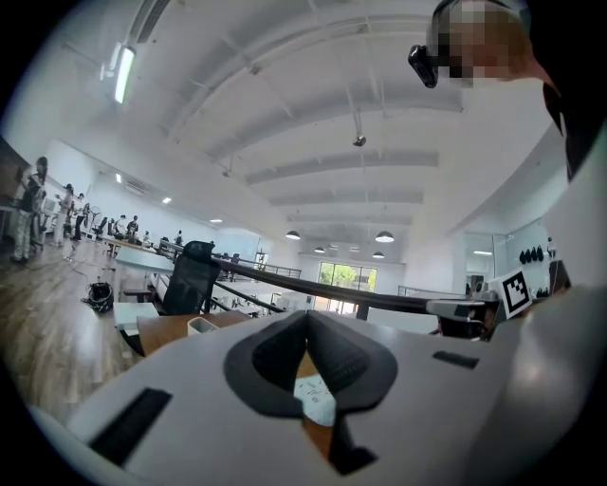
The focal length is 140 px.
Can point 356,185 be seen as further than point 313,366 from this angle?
Yes

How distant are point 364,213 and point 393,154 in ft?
7.94

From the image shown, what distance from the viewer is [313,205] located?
5.15 meters

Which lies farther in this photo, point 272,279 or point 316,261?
point 316,261

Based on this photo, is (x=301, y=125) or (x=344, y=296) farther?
(x=301, y=125)

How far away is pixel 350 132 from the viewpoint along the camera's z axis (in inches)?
91.52

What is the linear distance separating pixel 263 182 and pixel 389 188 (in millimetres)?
3828

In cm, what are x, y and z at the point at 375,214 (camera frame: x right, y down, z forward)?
(251.6, -91.3, 470.0)

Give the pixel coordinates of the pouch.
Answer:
(316,399)

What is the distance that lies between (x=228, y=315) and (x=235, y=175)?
4.61m

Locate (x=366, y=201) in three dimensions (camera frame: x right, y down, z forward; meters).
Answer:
(1.871, -1.140, 3.987)

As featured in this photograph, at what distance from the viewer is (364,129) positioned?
7.159 ft

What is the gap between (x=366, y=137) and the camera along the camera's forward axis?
235.2 centimetres

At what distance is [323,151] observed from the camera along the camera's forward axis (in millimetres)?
2985

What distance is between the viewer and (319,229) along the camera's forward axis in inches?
240.44

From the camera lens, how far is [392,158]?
2.67m

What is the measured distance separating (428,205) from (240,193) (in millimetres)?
5905

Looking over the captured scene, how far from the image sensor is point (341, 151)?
9.490 ft
